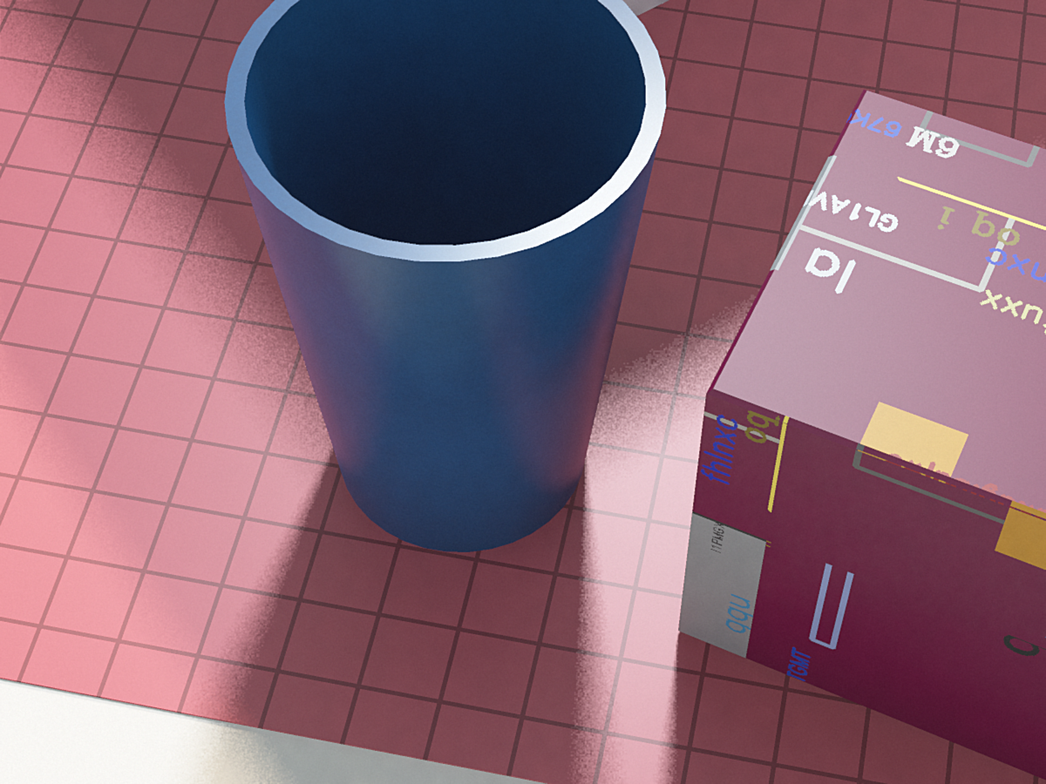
Depth-wise, of the spot at (1037, 590) and the cup seen at (451, 158), the nearer is the spot at (1037, 590).
The spot at (781, 295) and the cup seen at (451, 158) are 7.5cm apart.
The distance of the spot at (295, 415) from the spot at (1037, 590) is about 15.3cm.
Straight-line distance, the spot at (534, 360) to the spot at (928, 83): 16.3cm.
